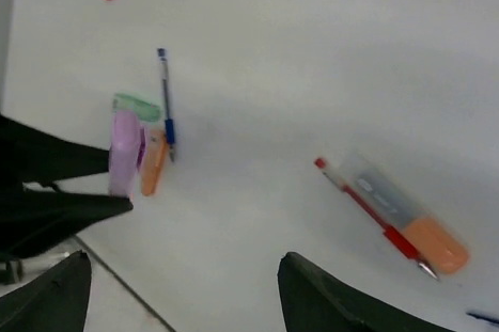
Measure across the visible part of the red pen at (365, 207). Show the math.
Real size ≈ 13.7 cm
Endpoints: (317, 159), (438, 280)
Size in the image = sqrt((438 - 317)^2 + (280 - 159)^2) = 171 px
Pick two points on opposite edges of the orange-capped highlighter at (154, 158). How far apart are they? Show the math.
Real size ≈ 8.7 cm
Endpoints: (147, 196), (161, 129)
Size in the image = sqrt((161 - 147)^2 + (196 - 129)^2) = 68 px
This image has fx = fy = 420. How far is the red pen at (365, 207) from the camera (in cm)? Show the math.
Distance = focal length * real size / size in the image = 420 * 13.7 / 171 = 33.6 cm
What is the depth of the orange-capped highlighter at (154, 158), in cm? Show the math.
Distance = focal length * real size / size in the image = 420 * 8.7 / 68 = 53.7 cm
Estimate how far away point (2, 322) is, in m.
0.084
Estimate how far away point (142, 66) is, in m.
0.525
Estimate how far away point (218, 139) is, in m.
0.456
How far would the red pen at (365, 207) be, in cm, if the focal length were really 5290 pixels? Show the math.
Distance = focal length * real size / size in the image = 5290 * 13.7 / 171 = 423.8 cm
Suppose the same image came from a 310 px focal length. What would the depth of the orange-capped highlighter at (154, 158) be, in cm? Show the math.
Distance = focal length * real size / size in the image = 310 * 8.7 / 68 = 39.7 cm
